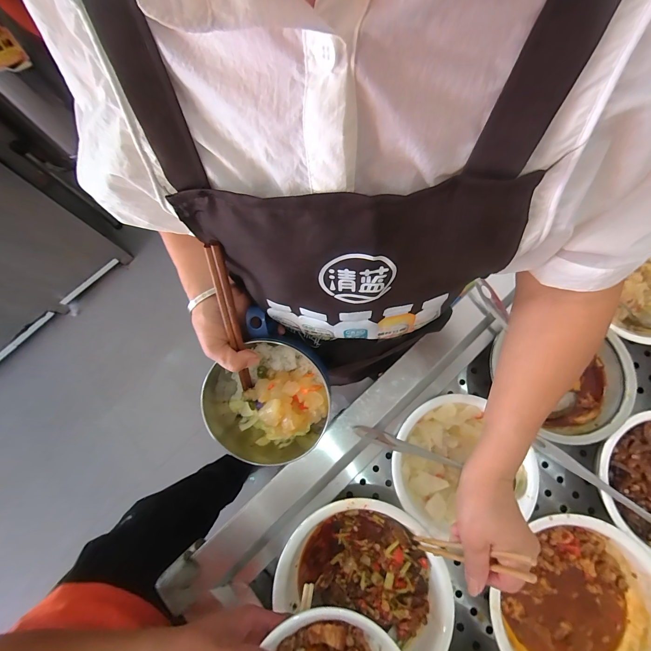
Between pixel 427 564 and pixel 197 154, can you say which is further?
pixel 427 564

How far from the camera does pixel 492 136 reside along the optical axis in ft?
0.50

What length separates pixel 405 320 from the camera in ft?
0.99

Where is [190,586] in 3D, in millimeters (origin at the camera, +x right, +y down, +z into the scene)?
(-198, 384, 446)

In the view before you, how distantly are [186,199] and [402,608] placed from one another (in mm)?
591

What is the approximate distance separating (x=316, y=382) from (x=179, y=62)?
12.40 inches

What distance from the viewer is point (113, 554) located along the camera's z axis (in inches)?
21.87

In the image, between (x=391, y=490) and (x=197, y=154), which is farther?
(x=391, y=490)

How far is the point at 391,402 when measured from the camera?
500mm

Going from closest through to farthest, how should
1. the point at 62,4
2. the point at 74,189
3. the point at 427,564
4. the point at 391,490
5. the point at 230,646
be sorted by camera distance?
the point at 62,4 → the point at 230,646 → the point at 427,564 → the point at 391,490 → the point at 74,189

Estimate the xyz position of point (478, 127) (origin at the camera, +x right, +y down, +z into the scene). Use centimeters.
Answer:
(7.7, -10.0, 15.2)

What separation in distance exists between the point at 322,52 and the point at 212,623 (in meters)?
0.49

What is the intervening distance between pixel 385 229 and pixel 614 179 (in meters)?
0.13

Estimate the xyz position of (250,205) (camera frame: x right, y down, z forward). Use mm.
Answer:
(-48, -76, 191)

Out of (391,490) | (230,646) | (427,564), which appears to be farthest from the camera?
(391,490)

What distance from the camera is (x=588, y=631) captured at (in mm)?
462

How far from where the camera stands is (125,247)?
5.252 feet

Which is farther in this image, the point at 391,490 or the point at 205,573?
the point at 391,490

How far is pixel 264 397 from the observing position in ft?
1.18

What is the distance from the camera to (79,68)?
0.602 feet

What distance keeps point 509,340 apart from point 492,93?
26.5 centimetres

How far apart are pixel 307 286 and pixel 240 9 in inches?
6.19

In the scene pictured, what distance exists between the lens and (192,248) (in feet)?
1.12
